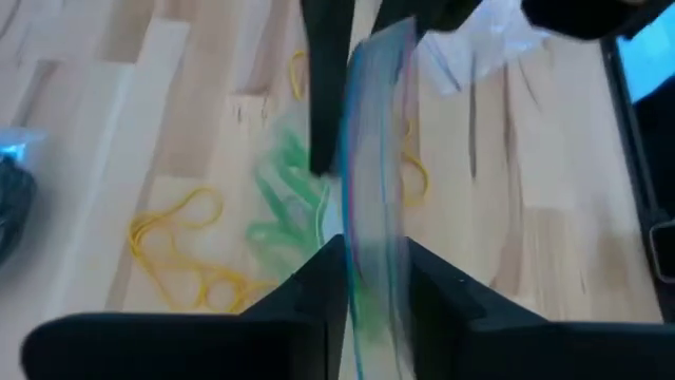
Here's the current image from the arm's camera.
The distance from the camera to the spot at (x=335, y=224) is 27.0 cm.
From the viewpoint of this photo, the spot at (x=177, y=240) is 26.2 cm away.
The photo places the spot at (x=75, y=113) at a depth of 29.4 cm.
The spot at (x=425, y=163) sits 29.0 cm from the camera.
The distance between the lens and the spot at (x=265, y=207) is 27.3 cm.
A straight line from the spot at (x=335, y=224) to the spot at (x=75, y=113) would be 24.7 cm long.
